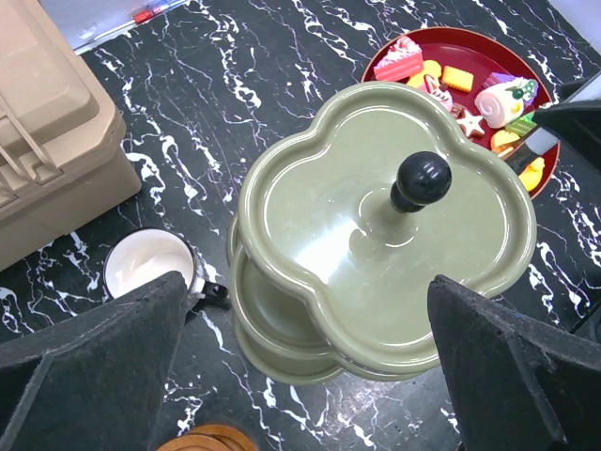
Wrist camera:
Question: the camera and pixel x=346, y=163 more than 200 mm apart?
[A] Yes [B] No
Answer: [A]

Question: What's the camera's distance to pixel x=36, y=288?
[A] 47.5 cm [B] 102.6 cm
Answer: [A]

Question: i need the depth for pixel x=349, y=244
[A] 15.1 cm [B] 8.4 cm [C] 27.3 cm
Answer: [C]

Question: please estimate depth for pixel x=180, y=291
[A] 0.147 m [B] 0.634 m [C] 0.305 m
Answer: [A]

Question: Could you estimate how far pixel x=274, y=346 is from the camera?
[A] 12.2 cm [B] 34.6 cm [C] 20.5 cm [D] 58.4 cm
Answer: [B]

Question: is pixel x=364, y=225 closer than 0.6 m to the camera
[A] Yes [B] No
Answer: [A]

